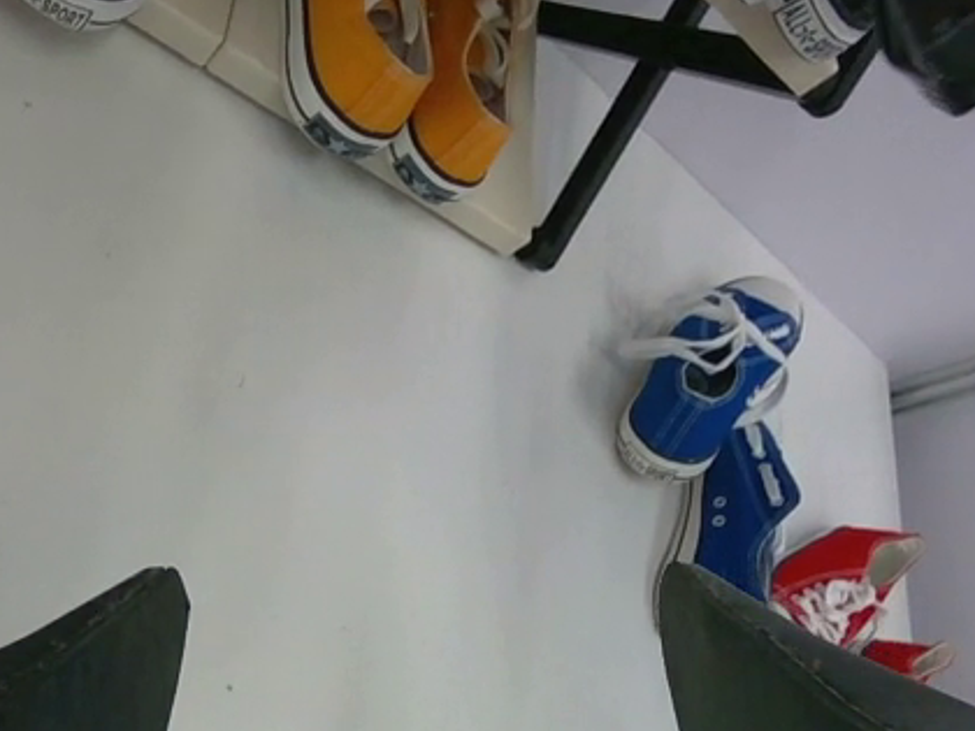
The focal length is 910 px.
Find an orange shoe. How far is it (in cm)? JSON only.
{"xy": [358, 59], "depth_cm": 44.9}
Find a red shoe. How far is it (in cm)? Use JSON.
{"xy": [836, 581], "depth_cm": 69.9}
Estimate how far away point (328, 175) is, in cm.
52.9
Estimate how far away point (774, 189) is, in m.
0.838
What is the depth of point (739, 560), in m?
0.604
